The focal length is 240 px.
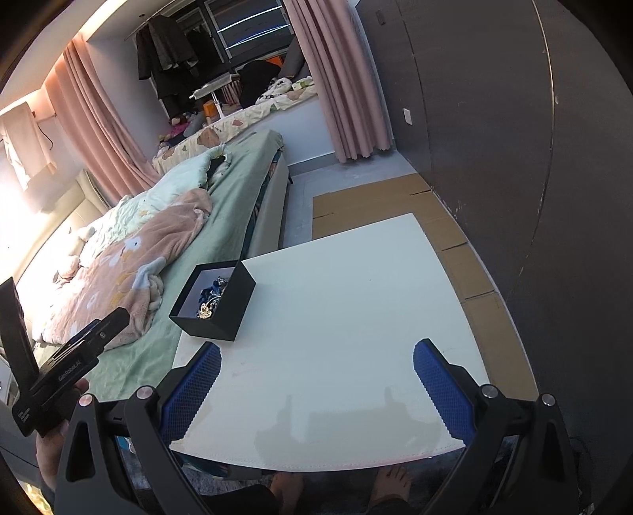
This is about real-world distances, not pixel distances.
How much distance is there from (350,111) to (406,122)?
1.274 feet

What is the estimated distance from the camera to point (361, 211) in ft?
4.05

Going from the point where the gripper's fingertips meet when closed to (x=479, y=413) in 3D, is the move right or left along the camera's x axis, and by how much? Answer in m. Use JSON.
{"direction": "right", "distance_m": 0.052}

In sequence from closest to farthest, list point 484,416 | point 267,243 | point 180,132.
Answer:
1. point 484,416
2. point 267,243
3. point 180,132

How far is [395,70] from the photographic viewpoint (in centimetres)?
94.8

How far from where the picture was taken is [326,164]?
5.840ft

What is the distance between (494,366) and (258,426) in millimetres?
672

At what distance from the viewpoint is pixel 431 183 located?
3.761 ft

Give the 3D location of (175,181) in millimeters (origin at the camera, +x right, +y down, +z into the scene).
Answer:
(-620, -395, 890)

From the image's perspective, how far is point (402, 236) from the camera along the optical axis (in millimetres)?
378

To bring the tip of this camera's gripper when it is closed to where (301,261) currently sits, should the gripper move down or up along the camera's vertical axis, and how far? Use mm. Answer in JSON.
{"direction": "up", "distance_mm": 53}

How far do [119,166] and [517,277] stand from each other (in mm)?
2692

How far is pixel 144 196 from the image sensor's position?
41.87 inches

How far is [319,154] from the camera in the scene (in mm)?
1735

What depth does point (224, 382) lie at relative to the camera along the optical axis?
29.8 cm

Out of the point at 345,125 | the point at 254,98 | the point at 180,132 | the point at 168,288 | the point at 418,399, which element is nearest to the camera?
the point at 418,399

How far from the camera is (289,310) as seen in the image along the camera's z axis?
0.35 metres

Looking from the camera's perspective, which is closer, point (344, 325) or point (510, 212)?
point (344, 325)

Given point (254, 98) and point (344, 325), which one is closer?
point (344, 325)

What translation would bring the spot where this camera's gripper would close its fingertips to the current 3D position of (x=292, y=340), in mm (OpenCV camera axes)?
(-33, 56, 188)

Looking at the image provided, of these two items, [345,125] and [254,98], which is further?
[254,98]

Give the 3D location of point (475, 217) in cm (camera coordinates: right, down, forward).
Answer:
(60.5, -20.5, 76.9)

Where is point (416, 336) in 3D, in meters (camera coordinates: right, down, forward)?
(0.117, 0.076, 0.262)

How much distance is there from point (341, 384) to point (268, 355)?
10.9 centimetres

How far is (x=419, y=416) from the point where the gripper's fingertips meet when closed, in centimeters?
16.8

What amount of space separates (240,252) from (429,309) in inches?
22.81

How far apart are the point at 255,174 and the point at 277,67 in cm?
160.2
